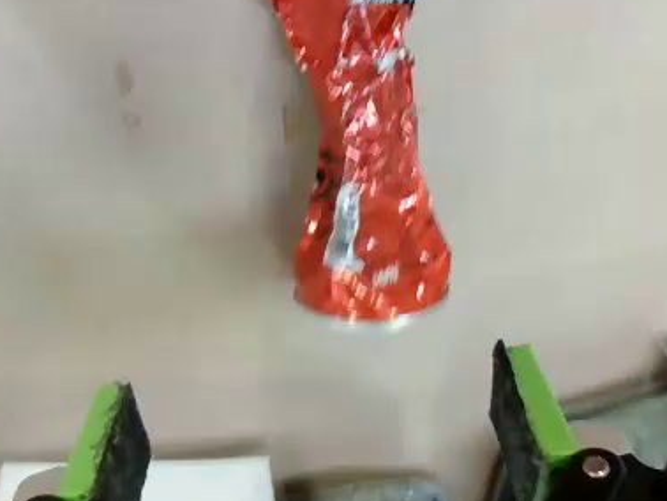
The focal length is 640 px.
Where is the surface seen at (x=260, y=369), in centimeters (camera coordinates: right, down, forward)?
(-2.8, 4.6, 24.5)

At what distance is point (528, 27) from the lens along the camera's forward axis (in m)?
0.23

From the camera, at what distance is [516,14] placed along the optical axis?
0.23 m

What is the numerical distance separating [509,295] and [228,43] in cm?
15.2

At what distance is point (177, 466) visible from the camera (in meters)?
0.24

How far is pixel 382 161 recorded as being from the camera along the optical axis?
7.19 inches

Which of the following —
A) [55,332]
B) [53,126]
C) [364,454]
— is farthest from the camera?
[364,454]

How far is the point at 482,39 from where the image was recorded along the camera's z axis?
0.23m

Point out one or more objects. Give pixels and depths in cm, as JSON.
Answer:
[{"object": "red can", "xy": [360, 113], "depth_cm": 17.8}]

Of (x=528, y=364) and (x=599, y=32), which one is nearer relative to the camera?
(x=528, y=364)

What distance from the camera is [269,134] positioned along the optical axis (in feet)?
0.71

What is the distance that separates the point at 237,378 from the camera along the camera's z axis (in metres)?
0.24

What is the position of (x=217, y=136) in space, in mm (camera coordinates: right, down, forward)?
(-39, -39, 213)

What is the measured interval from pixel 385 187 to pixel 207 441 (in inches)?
5.24

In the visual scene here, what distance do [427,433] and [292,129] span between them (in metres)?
0.15

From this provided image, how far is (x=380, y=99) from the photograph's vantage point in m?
0.18

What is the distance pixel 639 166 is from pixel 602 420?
0.384 feet

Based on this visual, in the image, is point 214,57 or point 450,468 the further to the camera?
point 450,468
